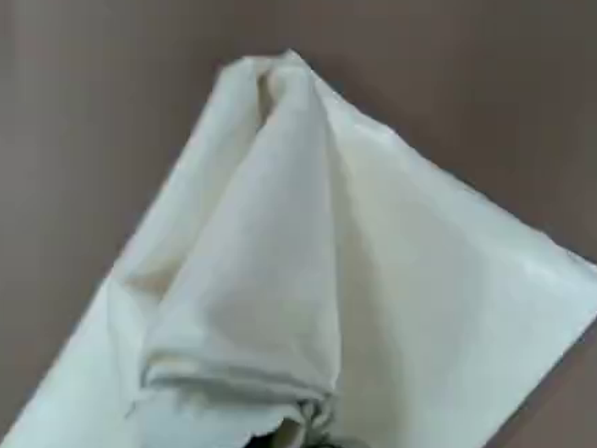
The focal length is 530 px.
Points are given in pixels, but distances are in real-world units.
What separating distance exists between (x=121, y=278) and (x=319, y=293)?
0.098 meters

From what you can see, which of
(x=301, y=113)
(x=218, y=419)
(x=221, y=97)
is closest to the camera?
(x=218, y=419)

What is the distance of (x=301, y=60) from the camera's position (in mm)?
221

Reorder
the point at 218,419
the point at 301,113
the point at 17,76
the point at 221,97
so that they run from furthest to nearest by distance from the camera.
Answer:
the point at 17,76 > the point at 221,97 > the point at 301,113 > the point at 218,419

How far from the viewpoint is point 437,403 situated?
0.685ft

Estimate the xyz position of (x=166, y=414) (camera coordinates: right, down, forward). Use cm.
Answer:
(-3.1, 4.5, 12.5)

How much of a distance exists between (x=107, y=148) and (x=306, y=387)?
0.537 feet

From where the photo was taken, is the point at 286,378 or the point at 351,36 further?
the point at 351,36

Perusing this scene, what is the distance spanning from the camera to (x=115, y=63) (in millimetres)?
242

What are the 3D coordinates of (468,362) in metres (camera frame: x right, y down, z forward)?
(0.068, 0.055, 0.207)

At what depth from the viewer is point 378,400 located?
8.19 inches

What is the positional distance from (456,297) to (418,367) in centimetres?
3.2

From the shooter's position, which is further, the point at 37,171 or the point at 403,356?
the point at 37,171

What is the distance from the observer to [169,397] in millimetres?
126

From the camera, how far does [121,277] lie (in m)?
0.215

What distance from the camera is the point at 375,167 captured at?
0.204 m

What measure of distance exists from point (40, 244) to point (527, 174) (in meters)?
0.228

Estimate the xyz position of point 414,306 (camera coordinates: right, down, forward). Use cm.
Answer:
(4.5, 3.2, 20.5)

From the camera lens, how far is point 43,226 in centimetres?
26.3

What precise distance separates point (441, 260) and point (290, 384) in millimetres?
92

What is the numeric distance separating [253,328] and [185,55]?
0.479ft

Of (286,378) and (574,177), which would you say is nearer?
(286,378)

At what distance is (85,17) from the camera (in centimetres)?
24.1
